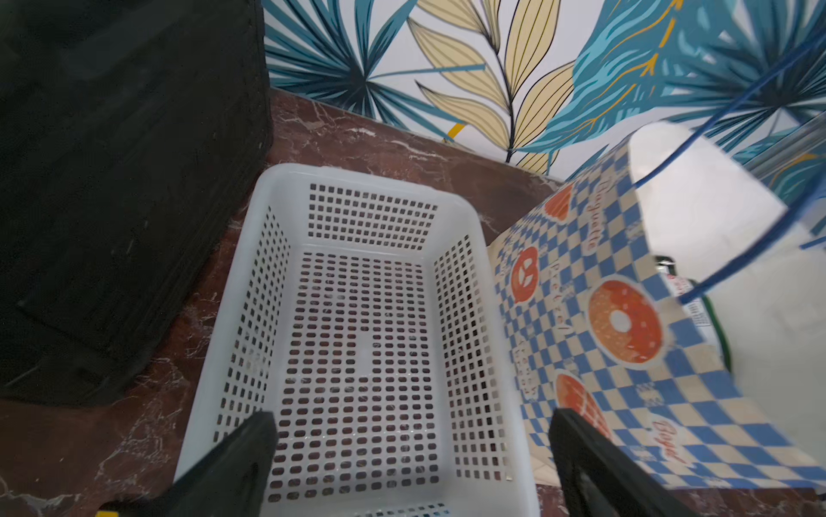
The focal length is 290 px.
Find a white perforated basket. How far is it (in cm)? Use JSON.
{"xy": [357, 341], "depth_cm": 35.3}
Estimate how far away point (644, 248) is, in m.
0.164
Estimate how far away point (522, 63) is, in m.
0.521
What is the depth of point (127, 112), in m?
0.185
